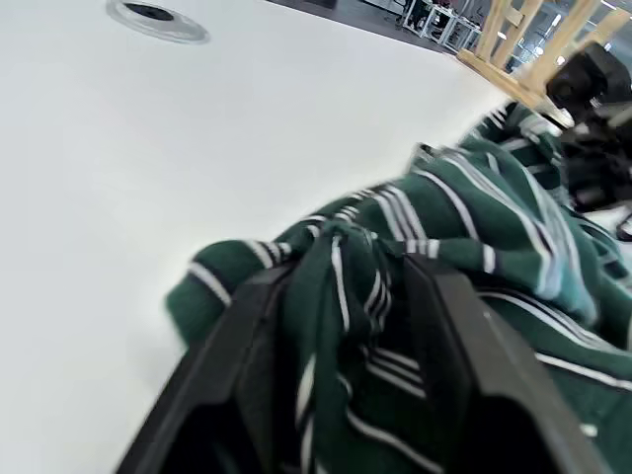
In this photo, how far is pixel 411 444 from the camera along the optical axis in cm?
8.3

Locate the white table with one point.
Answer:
[118, 197]

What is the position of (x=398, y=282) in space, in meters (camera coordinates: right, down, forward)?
(0.023, 0.010, 0.099)

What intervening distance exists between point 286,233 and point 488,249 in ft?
0.230

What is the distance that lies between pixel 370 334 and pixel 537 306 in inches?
2.30

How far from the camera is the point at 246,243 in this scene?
0.093m

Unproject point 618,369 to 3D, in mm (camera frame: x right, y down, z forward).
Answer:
(96, 39, 98)

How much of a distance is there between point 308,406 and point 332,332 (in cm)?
1.8

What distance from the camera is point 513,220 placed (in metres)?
0.109

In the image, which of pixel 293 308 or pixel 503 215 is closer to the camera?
pixel 293 308

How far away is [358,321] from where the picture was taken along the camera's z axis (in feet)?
0.286

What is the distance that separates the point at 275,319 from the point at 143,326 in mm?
47

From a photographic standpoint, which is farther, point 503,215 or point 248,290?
point 503,215

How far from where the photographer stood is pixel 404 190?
0.119 meters

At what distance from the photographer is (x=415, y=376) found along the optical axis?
91 mm

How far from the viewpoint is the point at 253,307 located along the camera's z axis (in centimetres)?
6.8

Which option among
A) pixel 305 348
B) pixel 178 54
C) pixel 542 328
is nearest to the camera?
pixel 305 348

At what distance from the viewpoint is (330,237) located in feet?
0.297
